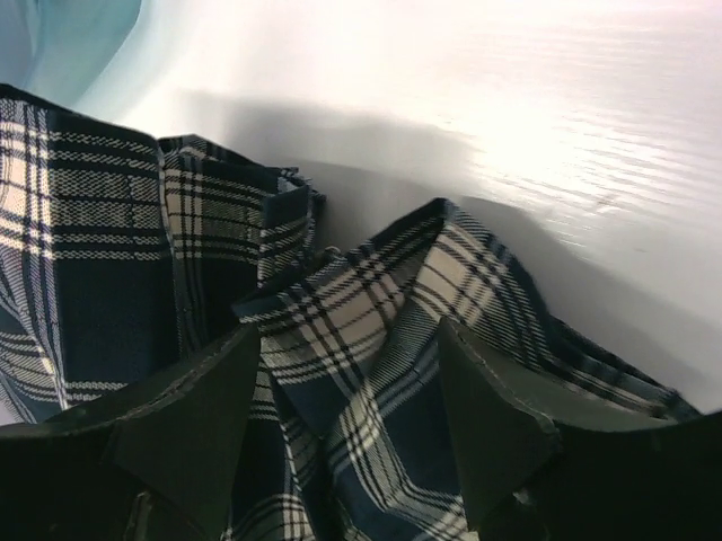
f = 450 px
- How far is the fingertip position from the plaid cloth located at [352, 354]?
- 2 cm.
